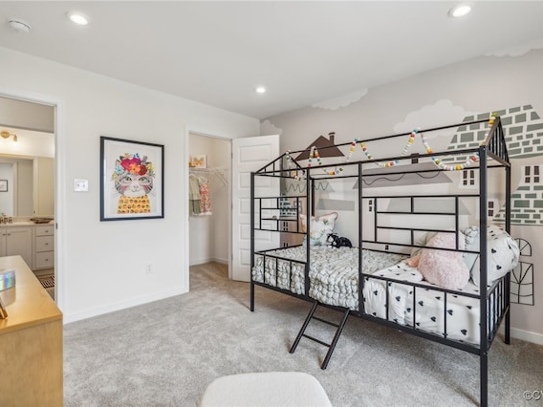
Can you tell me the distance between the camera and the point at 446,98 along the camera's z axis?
2686mm

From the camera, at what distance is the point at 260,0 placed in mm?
1851

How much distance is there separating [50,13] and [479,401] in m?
3.70

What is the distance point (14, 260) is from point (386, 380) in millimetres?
2525

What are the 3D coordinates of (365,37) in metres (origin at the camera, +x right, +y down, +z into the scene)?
(0.75, -1.32, 2.25)

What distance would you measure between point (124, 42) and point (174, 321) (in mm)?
2485

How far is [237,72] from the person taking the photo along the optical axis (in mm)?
2875

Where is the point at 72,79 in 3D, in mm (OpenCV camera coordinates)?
(-1919, -1194, 2798)

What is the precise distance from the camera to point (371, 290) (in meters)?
2.03

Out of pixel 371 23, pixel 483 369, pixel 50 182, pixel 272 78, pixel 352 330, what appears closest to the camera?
pixel 483 369

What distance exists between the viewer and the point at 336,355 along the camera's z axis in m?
2.12

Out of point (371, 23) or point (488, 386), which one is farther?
point (371, 23)

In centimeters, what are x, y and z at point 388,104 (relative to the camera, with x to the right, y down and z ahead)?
(127, -107, 308)

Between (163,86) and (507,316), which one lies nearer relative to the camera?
(507,316)

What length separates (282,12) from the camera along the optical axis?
197 cm

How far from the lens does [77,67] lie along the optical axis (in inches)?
110

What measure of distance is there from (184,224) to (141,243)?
55 cm

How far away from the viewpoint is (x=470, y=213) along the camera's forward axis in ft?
8.32

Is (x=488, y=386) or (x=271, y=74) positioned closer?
(x=488, y=386)

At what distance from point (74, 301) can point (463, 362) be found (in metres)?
3.37

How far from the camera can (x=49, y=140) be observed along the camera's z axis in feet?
16.2

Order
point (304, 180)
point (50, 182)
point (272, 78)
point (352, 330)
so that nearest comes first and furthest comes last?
point (352, 330)
point (272, 78)
point (304, 180)
point (50, 182)

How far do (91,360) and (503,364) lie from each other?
2.93m
